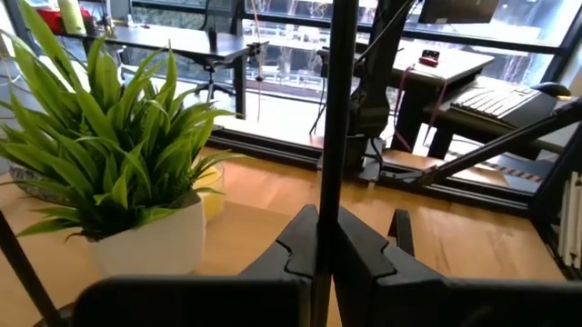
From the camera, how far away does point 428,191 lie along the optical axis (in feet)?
1.907

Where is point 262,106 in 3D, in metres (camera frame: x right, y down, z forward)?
(-0.326, -0.622, 3.062)

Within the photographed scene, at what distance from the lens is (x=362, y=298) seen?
0.064 meters

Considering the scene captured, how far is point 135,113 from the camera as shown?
0.498 feet

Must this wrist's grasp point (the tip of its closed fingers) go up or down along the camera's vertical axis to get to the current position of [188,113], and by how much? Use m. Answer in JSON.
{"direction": "up", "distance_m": 0.050}

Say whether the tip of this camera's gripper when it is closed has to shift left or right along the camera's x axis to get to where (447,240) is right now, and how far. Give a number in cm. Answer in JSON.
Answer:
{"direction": "right", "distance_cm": 24.5}

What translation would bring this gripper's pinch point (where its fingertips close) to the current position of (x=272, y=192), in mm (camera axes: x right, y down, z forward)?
(-51, 30, 451)

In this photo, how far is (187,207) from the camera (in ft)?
0.595

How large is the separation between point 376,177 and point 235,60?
1831 millimetres

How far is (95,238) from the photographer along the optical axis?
157 millimetres

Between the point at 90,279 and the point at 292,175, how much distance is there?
0.435m

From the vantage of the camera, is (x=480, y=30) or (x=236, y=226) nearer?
(x=236, y=226)

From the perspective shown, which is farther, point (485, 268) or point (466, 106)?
point (466, 106)

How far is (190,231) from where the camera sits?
7.61 inches

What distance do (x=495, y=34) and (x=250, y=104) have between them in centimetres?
242.5

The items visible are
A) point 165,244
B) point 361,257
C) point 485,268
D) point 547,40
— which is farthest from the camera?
point 547,40

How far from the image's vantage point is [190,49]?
74.19 inches

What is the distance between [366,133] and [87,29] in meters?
2.328

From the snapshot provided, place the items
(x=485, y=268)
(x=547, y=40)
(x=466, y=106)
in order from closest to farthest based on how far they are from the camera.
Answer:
(x=485, y=268)
(x=466, y=106)
(x=547, y=40)

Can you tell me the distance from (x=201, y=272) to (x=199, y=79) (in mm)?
3498

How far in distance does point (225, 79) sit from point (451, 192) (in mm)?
3009

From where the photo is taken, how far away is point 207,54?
183.9 cm

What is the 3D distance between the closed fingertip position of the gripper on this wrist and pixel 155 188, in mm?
101

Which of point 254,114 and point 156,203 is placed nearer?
point 156,203

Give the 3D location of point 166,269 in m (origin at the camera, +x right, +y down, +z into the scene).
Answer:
(-0.087, 0.071, 0.200)

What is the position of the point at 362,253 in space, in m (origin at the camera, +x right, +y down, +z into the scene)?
(0.016, 0.020, 0.068)

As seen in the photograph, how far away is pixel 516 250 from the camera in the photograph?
478mm
